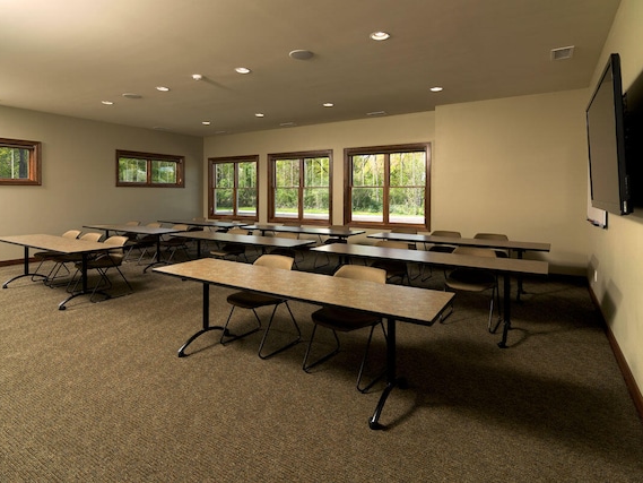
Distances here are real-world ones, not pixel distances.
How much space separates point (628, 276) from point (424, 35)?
2.86 metres

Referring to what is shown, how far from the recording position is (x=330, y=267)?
7.49m

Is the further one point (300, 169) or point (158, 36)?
point (300, 169)

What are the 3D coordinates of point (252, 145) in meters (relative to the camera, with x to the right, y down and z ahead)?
(-1.77, -2.47, 10.13)

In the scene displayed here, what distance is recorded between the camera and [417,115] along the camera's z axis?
7.75 m

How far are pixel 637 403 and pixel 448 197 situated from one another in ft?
16.6

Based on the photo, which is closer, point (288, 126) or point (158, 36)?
point (158, 36)

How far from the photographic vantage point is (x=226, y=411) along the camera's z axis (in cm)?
248

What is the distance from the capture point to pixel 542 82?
5658mm

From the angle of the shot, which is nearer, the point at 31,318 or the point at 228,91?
the point at 31,318

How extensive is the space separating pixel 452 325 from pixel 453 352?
76 cm

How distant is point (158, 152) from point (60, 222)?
2866mm

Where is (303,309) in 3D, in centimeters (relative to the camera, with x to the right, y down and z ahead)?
(-22, 81, 474)

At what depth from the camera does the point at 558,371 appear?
3094 millimetres

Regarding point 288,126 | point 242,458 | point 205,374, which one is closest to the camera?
point 242,458

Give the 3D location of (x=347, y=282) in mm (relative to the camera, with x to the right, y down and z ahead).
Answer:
(199, 314, 3049)

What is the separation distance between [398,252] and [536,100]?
3919 millimetres

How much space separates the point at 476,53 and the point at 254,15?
2.56 meters

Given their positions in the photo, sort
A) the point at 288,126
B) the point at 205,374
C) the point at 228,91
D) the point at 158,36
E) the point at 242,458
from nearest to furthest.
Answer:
the point at 242,458 < the point at 205,374 < the point at 158,36 < the point at 228,91 < the point at 288,126

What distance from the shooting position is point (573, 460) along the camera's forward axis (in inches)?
80.7

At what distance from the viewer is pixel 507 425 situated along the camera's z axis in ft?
7.73

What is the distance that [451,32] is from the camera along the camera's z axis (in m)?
3.93

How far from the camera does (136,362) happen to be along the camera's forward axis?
317 centimetres
